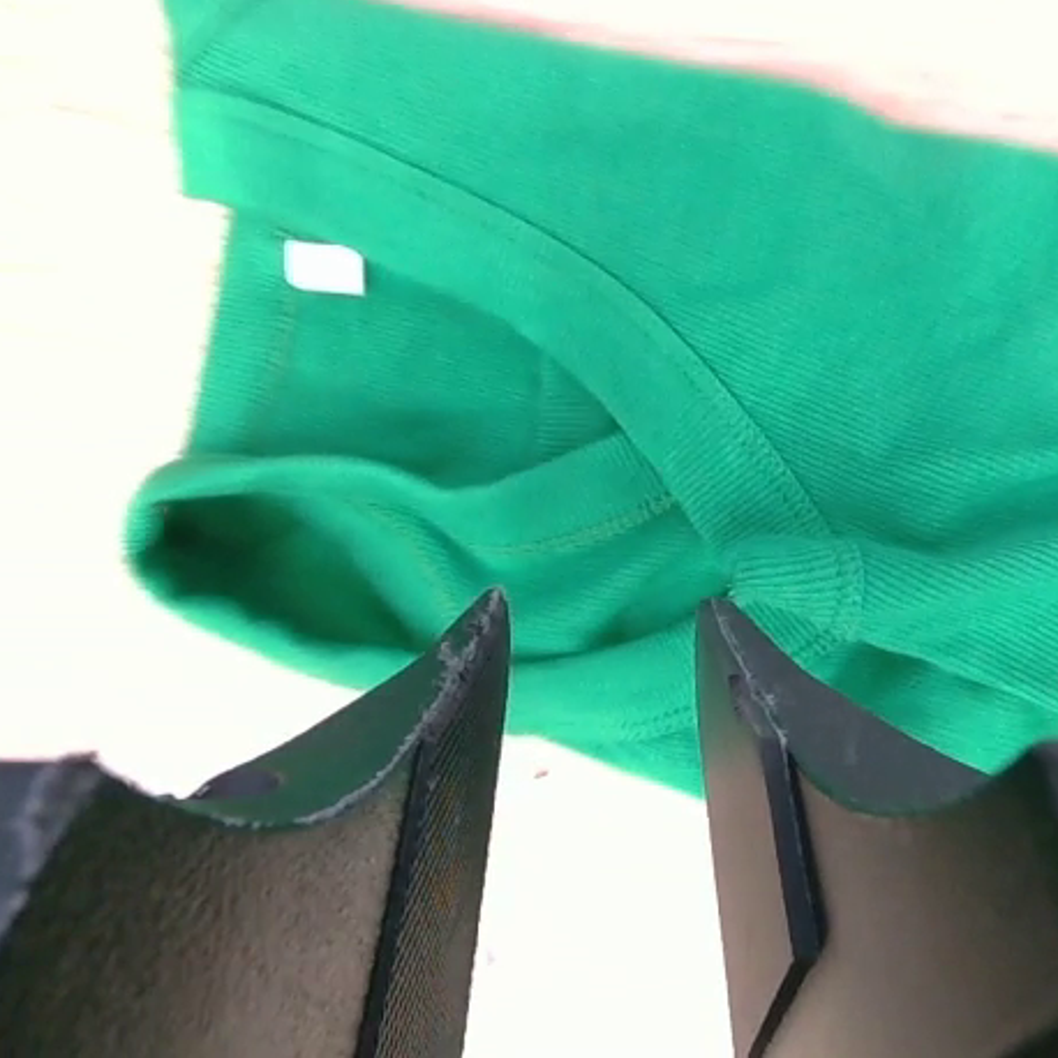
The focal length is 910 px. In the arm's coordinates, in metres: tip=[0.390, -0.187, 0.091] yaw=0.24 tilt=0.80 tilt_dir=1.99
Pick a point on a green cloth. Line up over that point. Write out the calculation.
Green cloth: at (992, 421)
Where the gripper would land: (659, 560)
Gap right in the image: about 0.074 m
Gap up in the image: about 0.032 m
Image right, in the arm's axes = (cos(yaw), sin(yaw)) = (cos(0.24), sin(0.24)) = (0.971, 0.238)
Image up, in the arm's axes = (-sin(yaw), cos(yaw)) = (-0.238, 0.971)
Move = gap right * image right + gap up * image up = 0.074 * (0.971, 0.238) + 0.032 * (-0.238, 0.971) = (0.064, 0.049) m
Target = tip + move = (0.390, -0.187) + (0.064, 0.049) = (0.454, -0.138) m
Distance to move = sqrt(0.064^2 + 0.049^2) = 0.081 m
Lined up already (within 0.02 m)? 0.081 >= 0.02, so no
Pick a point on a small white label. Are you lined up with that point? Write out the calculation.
Small white label: at (315, 266)
Where the gripper would land: (659, 560)
Gap right in the image: about -0.088 m
Gap up in the image: about 0.072 m
Image right, in the arm's axes = (cos(yaw), sin(yaw)) = (cos(0.24), sin(0.24)) = (0.971, 0.238)
Image up, in the arm's axes = (-sin(yaw), cos(yaw)) = (-0.238, 0.971)
Move = gap right * image right + gap up * image up = -0.088 * (0.971, 0.238) + 0.072 * (-0.238, 0.971) = (-0.103, 0.049) m
Target = tip + move = (0.390, -0.187) + (-0.103, 0.049) = (0.287, -0.138) m
Distance to move = sqrt((-0.103)^2 + 0.049^2) = 0.114 m
Lined up (within 0.02 m)? 0.114 >= 0.02, so no
